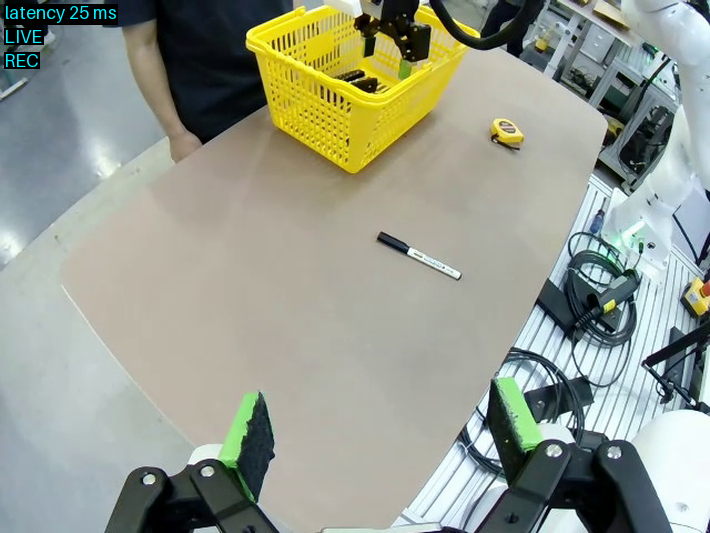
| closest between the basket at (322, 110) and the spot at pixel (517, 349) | the basket at (322, 110) |
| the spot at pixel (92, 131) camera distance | 183.7 centimeters |
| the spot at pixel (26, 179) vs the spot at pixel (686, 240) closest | the spot at pixel (686, 240) |
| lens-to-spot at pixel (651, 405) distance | 66.7 centimeters |
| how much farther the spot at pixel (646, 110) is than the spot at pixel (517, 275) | 103.1 centimeters |
